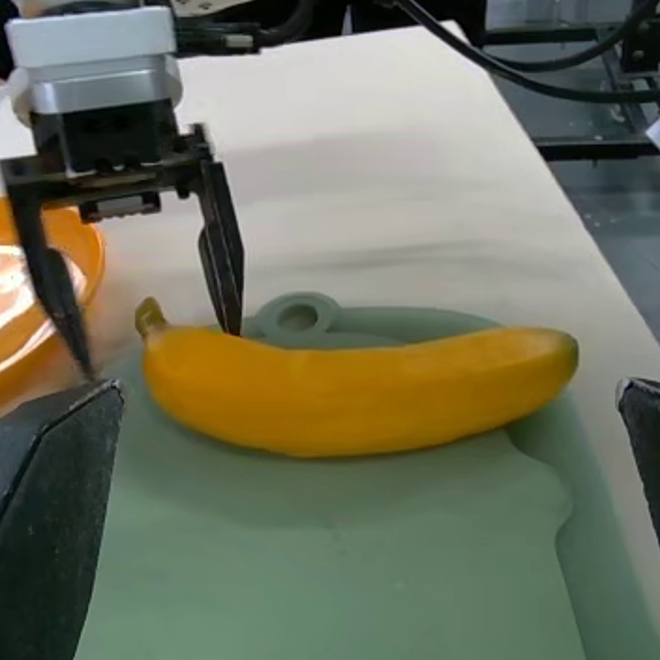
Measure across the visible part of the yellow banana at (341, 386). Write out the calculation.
Physical size: about 14.2 cm
Opposite edges: (144, 371), (548, 402)
Size in the image = sqrt((548 - 144)^2 + (402 - 371)^2) = 405 px
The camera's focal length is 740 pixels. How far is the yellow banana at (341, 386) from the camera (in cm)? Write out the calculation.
Depth = focal length * physical size / size in the image = 740 * 14.2 / 405 = 25.9 cm
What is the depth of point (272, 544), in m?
0.238
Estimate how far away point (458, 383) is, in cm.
24.1
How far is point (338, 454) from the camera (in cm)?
25.2
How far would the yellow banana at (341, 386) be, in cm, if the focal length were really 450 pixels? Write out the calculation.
Depth = focal length * physical size / size in the image = 450 * 14.2 / 405 = 15.8 cm
